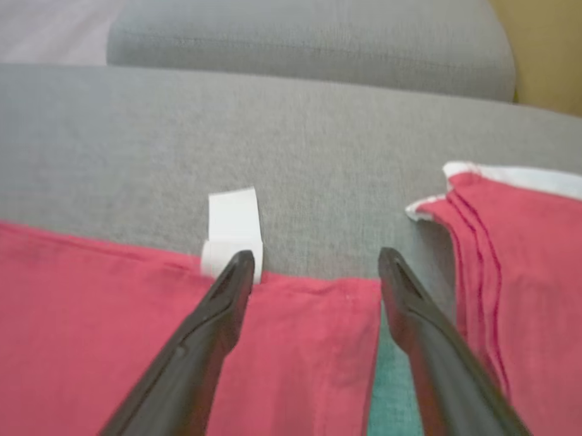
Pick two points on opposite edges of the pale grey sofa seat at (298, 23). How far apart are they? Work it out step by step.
Real size ≈ 49.2 cm
Edge pixels: (125, 7), (507, 43)
Apparent size = √((507 - 125)² + (43 - 7)²) = 384 px
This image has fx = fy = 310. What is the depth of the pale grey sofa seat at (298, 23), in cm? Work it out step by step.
Depth = focal length × real size / apparent size = 310 × 49.2 / 384 = 39.7 cm
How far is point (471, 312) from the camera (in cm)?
11.1
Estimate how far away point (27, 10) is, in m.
1.08
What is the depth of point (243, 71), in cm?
37.6
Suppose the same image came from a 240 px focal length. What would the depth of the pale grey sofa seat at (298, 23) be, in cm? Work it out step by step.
Depth = focal length × real size / apparent size = 240 × 49.2 / 384 = 30.8 cm
